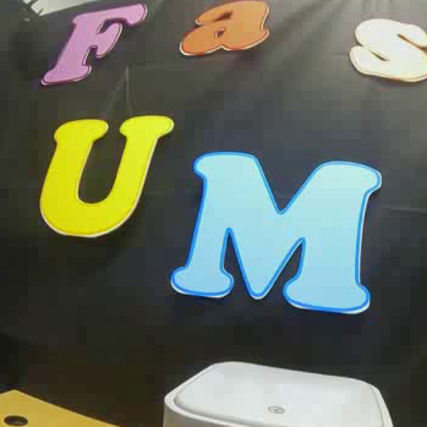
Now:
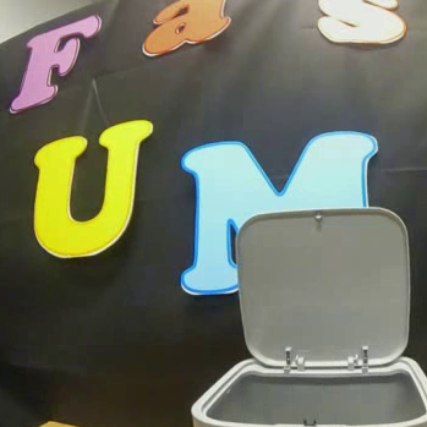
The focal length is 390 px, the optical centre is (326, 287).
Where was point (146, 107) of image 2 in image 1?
[171, 104]
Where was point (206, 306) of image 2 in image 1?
[189, 306]
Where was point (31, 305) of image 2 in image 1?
[20, 275]
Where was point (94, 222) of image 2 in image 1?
[99, 205]
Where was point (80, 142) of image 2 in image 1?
[101, 126]
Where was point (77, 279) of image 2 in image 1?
[71, 257]
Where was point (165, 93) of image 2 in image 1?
[192, 94]
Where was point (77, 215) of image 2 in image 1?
[84, 196]
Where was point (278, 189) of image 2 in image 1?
[280, 207]
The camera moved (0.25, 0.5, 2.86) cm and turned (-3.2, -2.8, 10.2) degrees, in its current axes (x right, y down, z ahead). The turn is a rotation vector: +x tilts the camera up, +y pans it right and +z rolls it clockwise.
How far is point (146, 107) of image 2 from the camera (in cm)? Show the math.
Match in image 1: (171, 104)
Lens distortion: too large to triangulate
Depth ≈ 64.8 cm
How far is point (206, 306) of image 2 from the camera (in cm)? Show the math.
Match in image 1: (189, 306)
Lens distortion: too large to triangulate
Depth ≈ 65.7 cm
